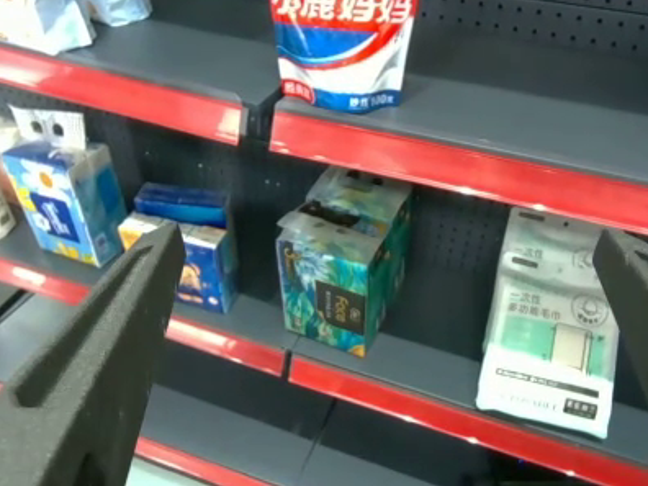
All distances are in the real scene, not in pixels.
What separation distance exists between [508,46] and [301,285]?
0.40 metres

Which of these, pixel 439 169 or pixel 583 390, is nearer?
pixel 439 169

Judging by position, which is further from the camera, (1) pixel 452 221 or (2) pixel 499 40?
(1) pixel 452 221

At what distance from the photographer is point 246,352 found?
80.1 cm

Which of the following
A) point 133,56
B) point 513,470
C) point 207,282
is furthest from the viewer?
point 513,470

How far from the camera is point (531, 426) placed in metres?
0.68

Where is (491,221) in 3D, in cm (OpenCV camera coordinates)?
(26.3, -3.2, 81.9)

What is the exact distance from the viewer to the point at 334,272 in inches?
27.21

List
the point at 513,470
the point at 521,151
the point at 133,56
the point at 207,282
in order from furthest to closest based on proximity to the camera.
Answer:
the point at 513,470
the point at 207,282
the point at 133,56
the point at 521,151

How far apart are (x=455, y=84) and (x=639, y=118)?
190 millimetres

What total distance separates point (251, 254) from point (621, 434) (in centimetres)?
63.0

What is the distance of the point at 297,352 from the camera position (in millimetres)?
781

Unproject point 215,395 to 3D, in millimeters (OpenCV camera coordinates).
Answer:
(-221, 317, 1111)

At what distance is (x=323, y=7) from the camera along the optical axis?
1.644 feet

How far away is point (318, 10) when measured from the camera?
50.4 cm

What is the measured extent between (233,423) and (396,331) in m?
0.44

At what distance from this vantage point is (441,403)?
2.340 ft

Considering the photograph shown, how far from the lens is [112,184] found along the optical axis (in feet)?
2.93

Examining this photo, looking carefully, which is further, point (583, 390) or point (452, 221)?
point (452, 221)

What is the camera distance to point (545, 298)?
727mm

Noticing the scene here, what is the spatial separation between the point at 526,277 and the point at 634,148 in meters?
0.29

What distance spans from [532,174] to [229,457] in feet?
2.62

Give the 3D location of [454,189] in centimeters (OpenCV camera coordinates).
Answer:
(12.3, -5.0, 49.7)
